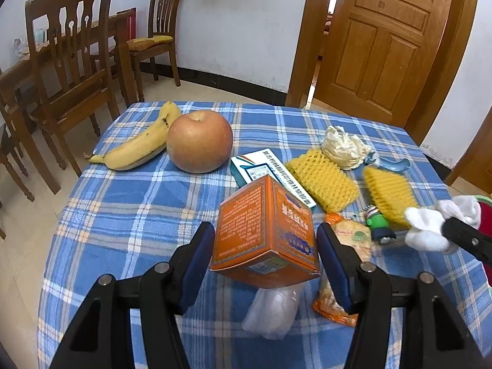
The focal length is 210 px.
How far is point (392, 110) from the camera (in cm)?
132.1
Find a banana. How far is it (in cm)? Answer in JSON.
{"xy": [140, 148], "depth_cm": 20.6}
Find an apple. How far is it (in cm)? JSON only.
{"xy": [199, 141], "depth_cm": 19.2}
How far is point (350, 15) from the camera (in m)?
1.114
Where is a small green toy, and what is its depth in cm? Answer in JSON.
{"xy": [378, 223], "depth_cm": 19.3}
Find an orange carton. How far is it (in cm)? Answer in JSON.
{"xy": [250, 219], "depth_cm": 10.2}
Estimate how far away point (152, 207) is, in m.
0.185
